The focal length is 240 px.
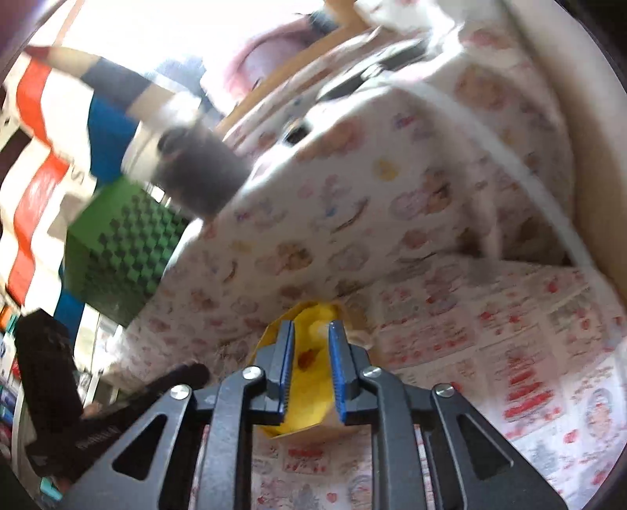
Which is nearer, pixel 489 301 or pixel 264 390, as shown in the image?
pixel 264 390

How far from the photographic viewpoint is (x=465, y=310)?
156 mm

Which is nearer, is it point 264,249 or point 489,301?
point 489,301

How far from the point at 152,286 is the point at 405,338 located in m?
0.26

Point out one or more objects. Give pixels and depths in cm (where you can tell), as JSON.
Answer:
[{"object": "white cable", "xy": [510, 157]}, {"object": "green checkered box", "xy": [125, 255], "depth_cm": 21.0}]

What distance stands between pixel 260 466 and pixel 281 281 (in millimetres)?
193

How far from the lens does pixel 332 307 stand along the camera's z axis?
18.7 cm

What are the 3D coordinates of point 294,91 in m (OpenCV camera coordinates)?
(-0.018, -0.178, 0.201)

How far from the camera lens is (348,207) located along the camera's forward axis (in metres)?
0.17

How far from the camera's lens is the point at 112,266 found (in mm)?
192

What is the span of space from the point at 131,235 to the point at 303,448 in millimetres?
288

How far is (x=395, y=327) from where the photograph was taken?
7.29 inches

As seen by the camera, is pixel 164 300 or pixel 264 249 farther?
pixel 164 300

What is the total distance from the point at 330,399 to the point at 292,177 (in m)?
0.16

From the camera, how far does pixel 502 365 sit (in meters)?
0.11

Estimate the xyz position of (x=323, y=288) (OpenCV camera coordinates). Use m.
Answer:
(0.012, 0.024, 0.244)

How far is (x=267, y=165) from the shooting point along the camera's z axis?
0.572ft

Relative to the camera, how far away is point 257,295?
0.829 feet
